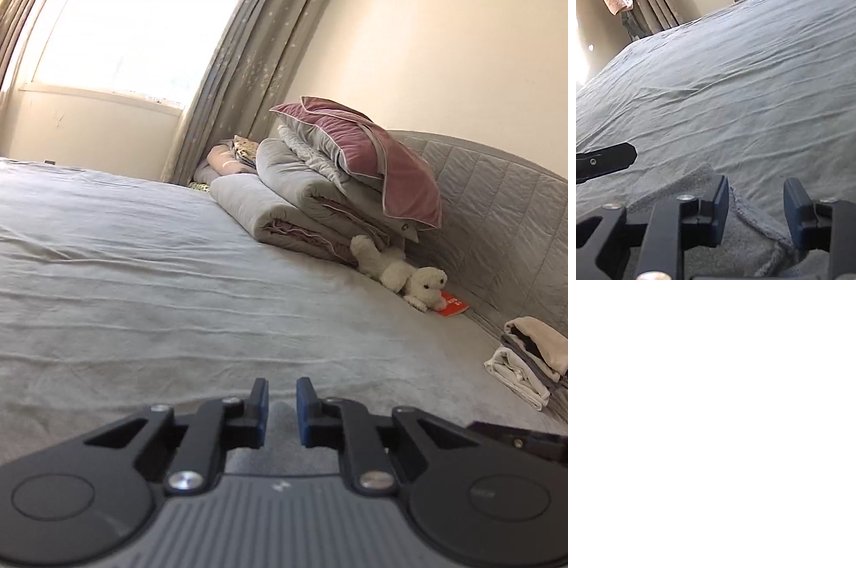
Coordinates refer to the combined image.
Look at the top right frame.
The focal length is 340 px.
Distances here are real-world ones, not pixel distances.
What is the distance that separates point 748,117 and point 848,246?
1.296ft

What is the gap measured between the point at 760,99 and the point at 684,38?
3.061ft

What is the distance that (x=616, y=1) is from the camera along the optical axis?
2.35m

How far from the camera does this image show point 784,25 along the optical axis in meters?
0.78

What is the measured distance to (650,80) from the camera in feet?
3.16

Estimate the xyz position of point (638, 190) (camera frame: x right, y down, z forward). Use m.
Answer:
(-0.104, 0.068, 0.439)

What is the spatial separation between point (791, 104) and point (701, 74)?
0.37 m

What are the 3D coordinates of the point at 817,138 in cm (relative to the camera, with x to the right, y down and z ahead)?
(10.4, -0.1, 33.7)

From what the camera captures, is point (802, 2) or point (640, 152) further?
point (802, 2)

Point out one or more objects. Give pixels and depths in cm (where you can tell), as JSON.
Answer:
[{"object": "grey fleecy garment", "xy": [751, 232]}, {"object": "bed sheet", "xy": [842, 73], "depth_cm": 42.9}]

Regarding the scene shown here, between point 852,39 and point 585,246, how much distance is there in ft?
1.77

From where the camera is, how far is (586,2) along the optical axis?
2.38 metres

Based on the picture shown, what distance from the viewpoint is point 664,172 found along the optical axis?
0.44 m

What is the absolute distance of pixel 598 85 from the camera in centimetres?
134.6

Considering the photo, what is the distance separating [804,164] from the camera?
312 millimetres

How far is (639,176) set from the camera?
0.47 meters

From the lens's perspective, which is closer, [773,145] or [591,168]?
[591,168]

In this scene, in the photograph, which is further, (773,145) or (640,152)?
(640,152)
